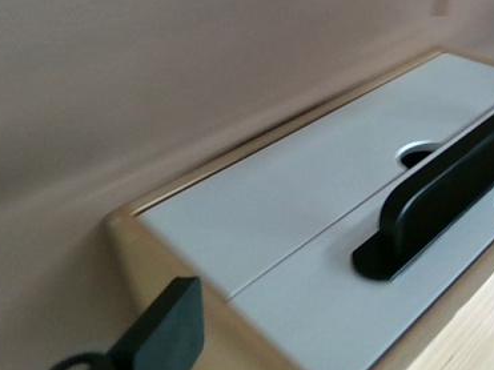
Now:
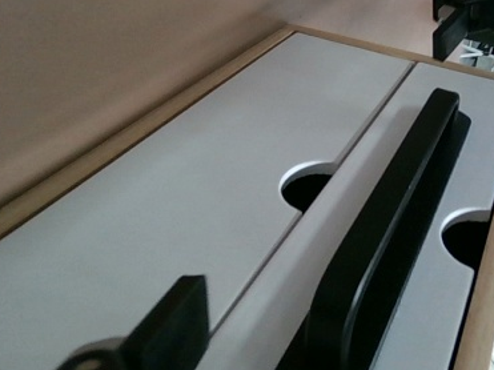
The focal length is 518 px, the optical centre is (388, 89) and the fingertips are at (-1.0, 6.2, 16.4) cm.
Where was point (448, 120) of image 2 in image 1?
out of view
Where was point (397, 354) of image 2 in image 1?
[435, 255]
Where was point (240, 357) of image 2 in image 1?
[345, 236]
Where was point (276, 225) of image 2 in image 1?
[388, 175]
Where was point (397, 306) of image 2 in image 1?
[444, 231]
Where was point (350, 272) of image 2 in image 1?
[406, 193]
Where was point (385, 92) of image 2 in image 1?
out of view
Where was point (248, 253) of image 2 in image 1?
[366, 187]
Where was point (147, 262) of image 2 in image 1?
[309, 183]
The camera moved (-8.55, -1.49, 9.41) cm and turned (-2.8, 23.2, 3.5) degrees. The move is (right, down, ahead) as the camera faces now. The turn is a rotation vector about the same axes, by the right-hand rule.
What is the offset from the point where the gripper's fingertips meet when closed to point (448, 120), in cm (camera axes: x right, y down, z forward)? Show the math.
Same point in image 1: out of view, so can't triangulate
Estimated depth ≈ 26.7 cm
Right of the camera = (x - centre x) × depth / focal length = (448 - 388) × 26.7 / 518 = 3.1 cm
Down from the camera = (y - centre y) × depth / focal length = (120 - 89) × 26.7 / 518 = 1.6 cm
Offset = (right, down, depth) - fingertips = (3.1, 1.6, 26.7) - (-1.0, 6.2, 16.4) = (4.1, -4.6, 10.3) cm
Is that point where the fingertips would close? no
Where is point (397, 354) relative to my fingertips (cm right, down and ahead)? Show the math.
Same point in image 1: (435, 255)
Lens distortion: small
Corrected for the turn = (435, 255) rotated by (2.8, -23.2, -3.5) degrees = (230, 237)
Disparity in x = 230 - 397 = -167 px
Pixels from centre = 230 - 388 = -158 px
Depth = (focal length × move right - pixels from centre × move ahead) / disparity = (518 × (-8.55) - (-158) × 9.41) / (-167) = (-4428.9 - (-1486.78)) / (-167) = -2942.12 / (-167) = 17.6 cm
Right of the camera = (x - centre x) × depth / focal length = (397 - 388) × 17.6 / 518 = 0.3 cm
Down from the camera = (y - centre y) × depth / focal length = (354 - 89) × 17.6 / 518 = 9.0 cm
Offset = (right, down, depth) - fingertips = (0.3, 9.0, 17.6) - (-1.0, 6.2, 16.4) = (1.3, 2.8, 1.2) cm
Is that point where the fingertips would close? no
